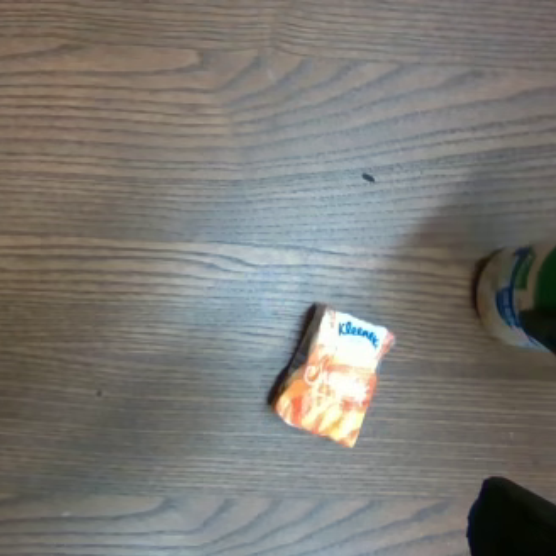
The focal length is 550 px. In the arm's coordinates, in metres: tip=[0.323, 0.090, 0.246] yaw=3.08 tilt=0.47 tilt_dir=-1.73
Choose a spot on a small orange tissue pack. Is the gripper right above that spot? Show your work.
Small orange tissue pack: at (329, 378)
Going straight down, the gripper lands at: (183, 364)
Error right in the image ≈ 0.086 m
Error up in the image ≈ -0.005 m
Image right, in the arm's axes = (cos(yaw), sin(yaw)) = (cos(3.08), sin(3.08)) = (-0.998, 0.062)
Image up, in the arm's axes = (-sin(yaw), cos(yaw)) = (-0.062, -0.998)
Move = error right · image right + error up · image up = 0.086 · (-0.998, 0.062) + (-0.005) · (-0.062, -0.998) = (-0.086, 0.010) m
Target = tip + move = (0.323, 0.090) + (-0.086, 0.010) = (0.237, 0.100) m
Length of the move = √((-0.086)² + 0.010²) = 0.087 m
Lined up (within 0.02 m)? 0.087 ≥ 0.02, so no
